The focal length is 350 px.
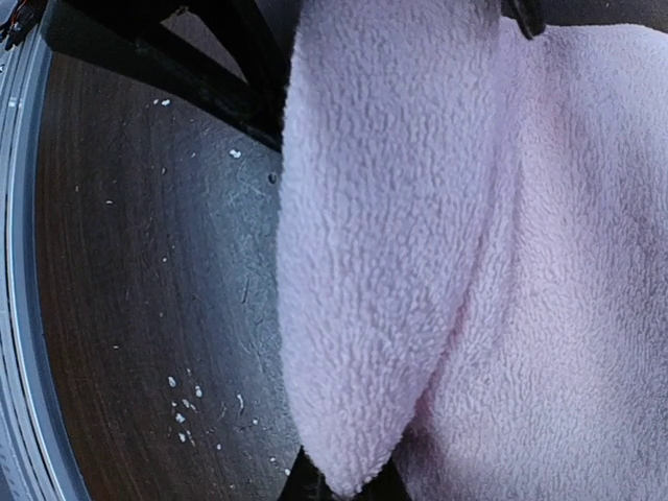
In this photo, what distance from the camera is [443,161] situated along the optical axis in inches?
2.52

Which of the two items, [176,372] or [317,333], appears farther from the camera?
[176,372]

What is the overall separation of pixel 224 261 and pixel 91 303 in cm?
8.2

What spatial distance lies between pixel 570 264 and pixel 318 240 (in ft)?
0.193

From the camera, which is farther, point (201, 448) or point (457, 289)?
point (201, 448)

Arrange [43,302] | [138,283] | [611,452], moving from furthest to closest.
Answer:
[43,302]
[138,283]
[611,452]

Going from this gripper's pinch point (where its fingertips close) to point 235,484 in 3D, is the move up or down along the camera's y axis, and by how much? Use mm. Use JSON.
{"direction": "down", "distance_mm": 34}

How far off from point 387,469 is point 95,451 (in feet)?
0.534

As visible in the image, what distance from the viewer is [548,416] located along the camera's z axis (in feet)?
0.224

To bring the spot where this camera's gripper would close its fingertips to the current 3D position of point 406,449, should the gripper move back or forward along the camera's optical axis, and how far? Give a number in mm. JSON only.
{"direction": "back", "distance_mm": 17}

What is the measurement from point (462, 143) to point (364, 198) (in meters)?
0.023

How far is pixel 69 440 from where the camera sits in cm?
14.0

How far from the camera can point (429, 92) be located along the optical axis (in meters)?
0.063

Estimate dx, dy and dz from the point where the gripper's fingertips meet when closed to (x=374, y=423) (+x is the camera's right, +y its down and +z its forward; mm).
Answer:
(5, -22, -32)

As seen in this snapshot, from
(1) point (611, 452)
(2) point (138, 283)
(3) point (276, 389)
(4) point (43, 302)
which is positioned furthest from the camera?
(4) point (43, 302)

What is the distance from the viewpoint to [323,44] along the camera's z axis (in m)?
0.063

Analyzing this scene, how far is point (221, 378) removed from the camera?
11.2 centimetres

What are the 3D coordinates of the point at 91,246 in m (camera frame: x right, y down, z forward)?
(-0.116, -0.001, 0.138)

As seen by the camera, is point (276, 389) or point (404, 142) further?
point (276, 389)

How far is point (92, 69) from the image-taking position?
0.157m

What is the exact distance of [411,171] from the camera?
2.48 inches

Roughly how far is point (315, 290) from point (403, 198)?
23 mm

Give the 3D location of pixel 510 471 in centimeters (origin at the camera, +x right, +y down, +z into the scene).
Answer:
(4.3, 5.5, 6.8)

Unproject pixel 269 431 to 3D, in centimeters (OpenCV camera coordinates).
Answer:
(-2.3, 6.1, 10.6)

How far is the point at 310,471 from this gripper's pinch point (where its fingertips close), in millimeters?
29

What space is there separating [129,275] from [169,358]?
39 mm

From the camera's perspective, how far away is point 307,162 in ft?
0.210
